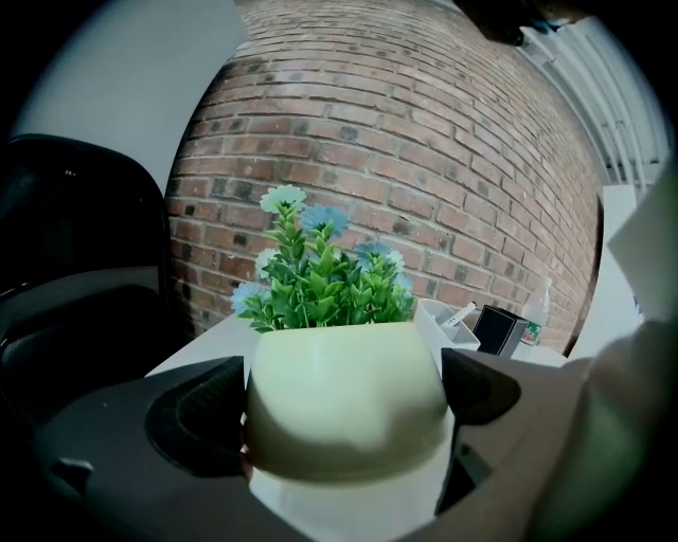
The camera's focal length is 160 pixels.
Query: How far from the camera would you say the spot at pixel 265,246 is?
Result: About 0.340 m.
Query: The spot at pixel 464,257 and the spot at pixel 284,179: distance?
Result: About 0.465 m.
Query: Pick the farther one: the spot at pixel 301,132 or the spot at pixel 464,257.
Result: The spot at pixel 464,257.
